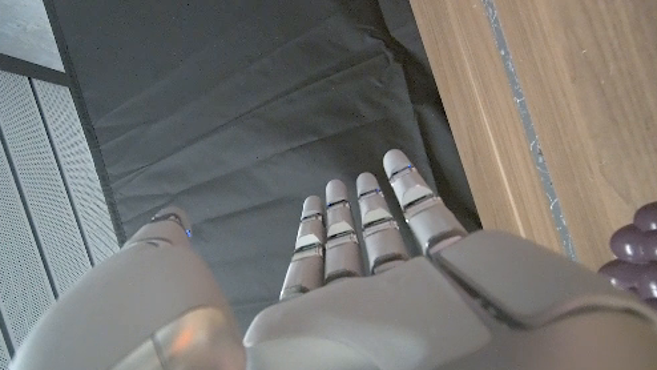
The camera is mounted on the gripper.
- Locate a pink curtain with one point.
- Not found
- Depth estimate for pixel (x=385, y=113), please. Round it. Write numbers in words.
- Sixty centimetres
- What's the depth of the dark curtain @ (x=260, y=109) in this frame? Round it. Write numbers in words.
- Sixty-four centimetres
- Say the depth of pixel (x=43, y=258). Round it. Write numbers in words.
- One hundred eleven centimetres
